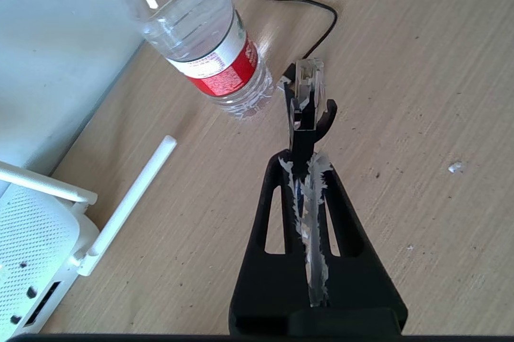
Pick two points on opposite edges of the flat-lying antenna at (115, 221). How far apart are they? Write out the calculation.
Physical size ≈ 17.6 cm
Endpoints: (79, 274), (173, 138)
Size in the image = √((173 − 79)² + (274 − 138)²) = 165 px
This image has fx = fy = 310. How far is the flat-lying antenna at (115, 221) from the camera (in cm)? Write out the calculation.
Depth = focal length × physical size ÷ size in the image = 310 × 17.6 ÷ 165 = 33.1 cm
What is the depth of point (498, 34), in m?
0.278
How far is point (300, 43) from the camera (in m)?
0.329
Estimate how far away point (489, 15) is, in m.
0.283
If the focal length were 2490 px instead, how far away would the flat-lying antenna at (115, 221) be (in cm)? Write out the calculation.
Depth = focal length × physical size ÷ size in the image = 2490 × 17.6 ÷ 165 = 265.6 cm
